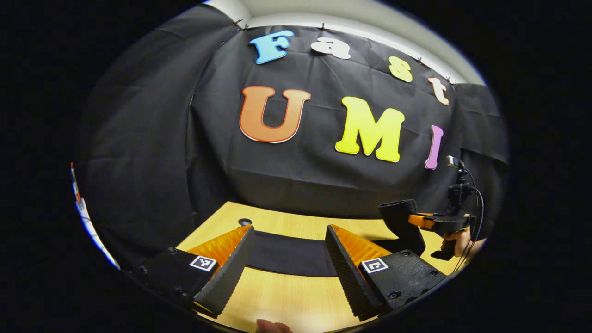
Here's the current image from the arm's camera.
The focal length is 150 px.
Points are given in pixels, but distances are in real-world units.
how far is it pixel 218,179 to pixel 284,215
A rough figure will do. Say it as you would aloud.
thirty-seven centimetres
Please tell me the depth of pixel 284,215 as seen from the camera. A rough figure will do. Say it as you would aloud.
sixty-one centimetres
the depth at pixel 417,197? A rough figure will do. Say it as you would aloud.
sixty-three centimetres
What distance separates pixel 218,179 from the camera? A rough figure will do. Say it as you would aloud.
sixty-five centimetres
Where along the depth axis is pixel 257,170, counting from the camera? A rough figure will do. Say it as you would aloud.
sixty-two centimetres
From where this photo was taken, how far away is pixel 370,191? A rough figure will do. Say it as you would aloud.
sixty-two centimetres
what's the real distance pixel 370,191 to pixel 324,230
A rough figure will do. Say it as you would aloud.
thirty centimetres
Judge whether pixel 324,230 lies more than 90 centimetres away from the camera. True or false?
false
